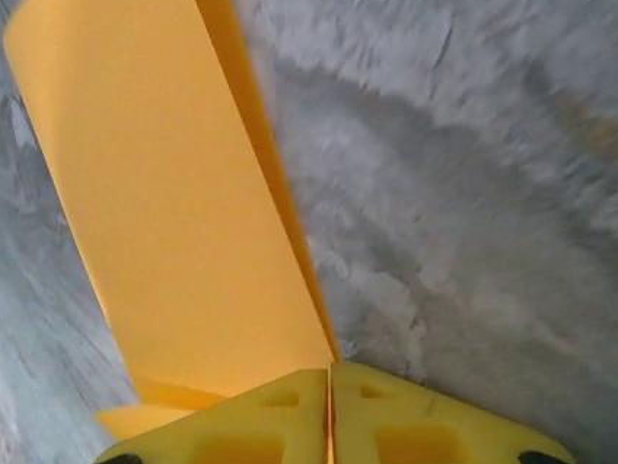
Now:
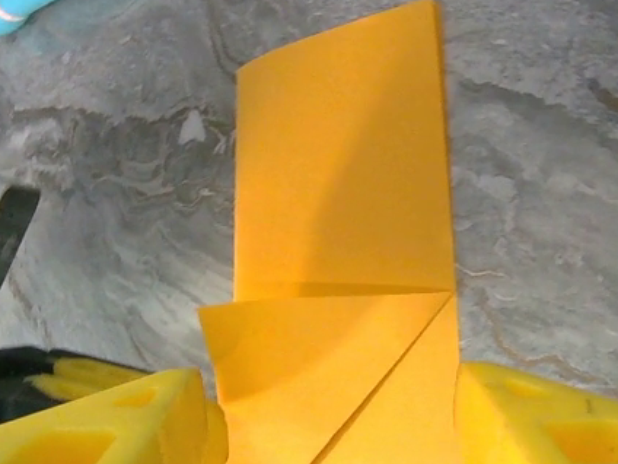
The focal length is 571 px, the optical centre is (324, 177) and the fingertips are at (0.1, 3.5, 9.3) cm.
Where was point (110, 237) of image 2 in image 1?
[16, 258]
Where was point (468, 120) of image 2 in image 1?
[307, 148]
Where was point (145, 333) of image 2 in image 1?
[78, 378]
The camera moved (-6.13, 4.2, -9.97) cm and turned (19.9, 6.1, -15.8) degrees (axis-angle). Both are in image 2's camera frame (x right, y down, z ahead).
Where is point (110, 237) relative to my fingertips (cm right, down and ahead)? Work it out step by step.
Same point in image 1: (16, 258)
Lens distortion: small
Without the rotation = (16, 258) rotated by (-19.9, -6.1, 15.8) degrees = (-144, 374)
Shift in x = -144 - 110 = -254 px
Pixels from centre = -144 - 324 = -468 px
Depth = (focal length * move right - pixels from centre * move ahead) / shift = (571 * (-6.13) - (-468) * (-9.97)) / (-254) = (-3500.23 - 4665.96) / (-254) = -8166.19 / (-254) = 32.2 cm
Right of the camera = (x - centre x) * depth / focal length = (110 - 324) * 32.2 / 571 = -12.1 cm
Down from the camera = (y - centre y) * depth / focal length = (237 - 177) * 32.2 / 571 = 3.4 cm
Offset = (right, down, depth) - fingertips = (-12.1, 3.4, 32.2) - (0.1, 3.5, 9.3) = (-12.2, -0.1, 22.9) cm
If I closed now, would that point be between the fingertips? no
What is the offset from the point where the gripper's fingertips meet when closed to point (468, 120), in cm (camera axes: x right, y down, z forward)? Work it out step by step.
Same point in image 1: (307, 148)
Lens distortion: small
Without the rotation = (307, 148) rotated by (-19.9, -6.1, 15.8) degrees = (224, 337)
Shift in x = 224 - 468 = -244 px
Pixels from centre = 224 - 324 = -100 px
Depth = (focal length * move right - pixels from centre * move ahead) / shift = (571 * (-6.13) - (-100) * (-9.97)) / (-244) = (-3500.23 - 997) / (-244) = -4497.23 / (-244) = 18.4 cm
Right of the camera = (x - centre x) * depth / focal length = (468 - 324) * 18.4 / 571 = 4.6 cm
Down from the camera = (y - centre y) * depth / focal length = (120 - 177) * 18.4 / 571 = -1.8 cm
Offset = (right, down, depth) - fingertips = (4.6, -1.8, 18.4) - (0.1, 3.5, 9.3) = (4.5, -5.3, 9.1) cm
If I closed now, would that point be between the fingertips? no
